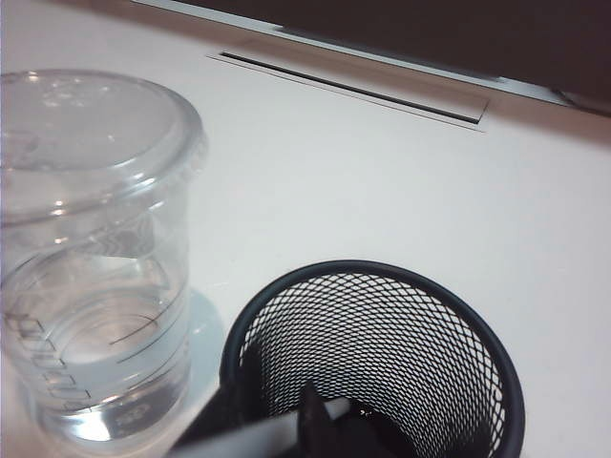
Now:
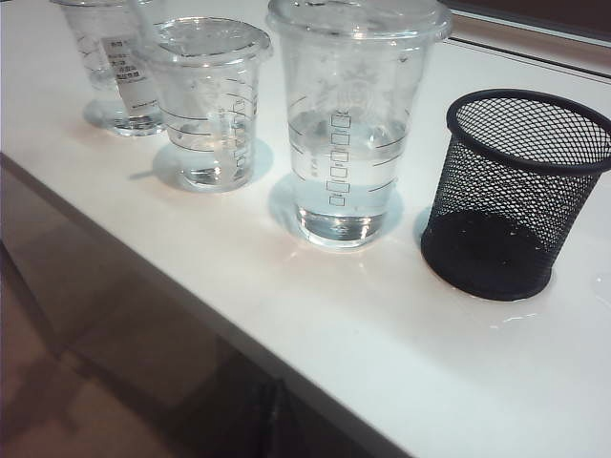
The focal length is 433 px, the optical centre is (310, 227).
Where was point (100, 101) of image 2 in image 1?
out of view
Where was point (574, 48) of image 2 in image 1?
[434, 84]
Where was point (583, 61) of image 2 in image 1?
[443, 100]
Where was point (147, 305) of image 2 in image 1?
hidden
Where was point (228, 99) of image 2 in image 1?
out of view
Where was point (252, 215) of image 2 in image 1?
out of view
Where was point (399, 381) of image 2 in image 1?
out of view
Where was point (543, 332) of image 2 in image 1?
out of view
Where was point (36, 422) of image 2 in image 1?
out of view
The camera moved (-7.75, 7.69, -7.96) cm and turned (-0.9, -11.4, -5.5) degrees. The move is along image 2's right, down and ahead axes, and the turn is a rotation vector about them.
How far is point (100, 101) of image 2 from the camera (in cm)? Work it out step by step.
Match in image 1: out of view, so can't triangulate
Estimated depth: about 39.8 cm
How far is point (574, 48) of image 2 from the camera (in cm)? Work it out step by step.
Match in image 1: (434, 84)
Lens distortion: small
Without the rotation = (434, 84) rotated by (0.9, 11.4, 5.5) degrees = (550, 82)
Disparity in y = 82 - 48 = 34 px
Pixels from centre = 82 - 227 = -145 px
Depth = (focal length * move down - pixels from centre * move ahead) / disparity = (433 * 7.69 - (-145) * (-7.96)) / 34 = (3329.77 - 1154.2) / 34 = 2175.57 / 34 = 64.0 cm
